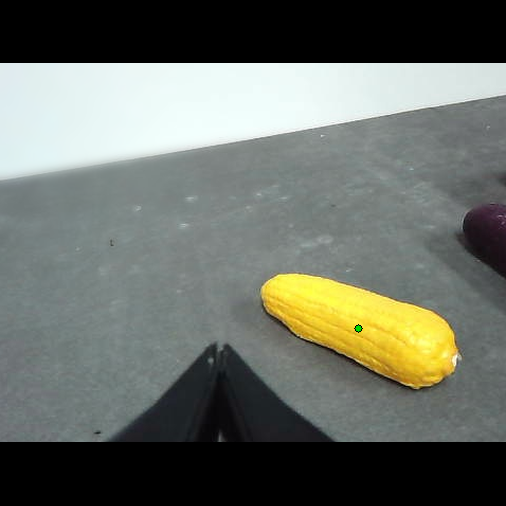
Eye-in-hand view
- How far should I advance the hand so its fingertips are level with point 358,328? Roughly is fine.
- It's 6 inches.
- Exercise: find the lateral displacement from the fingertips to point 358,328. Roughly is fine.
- 3 inches right.
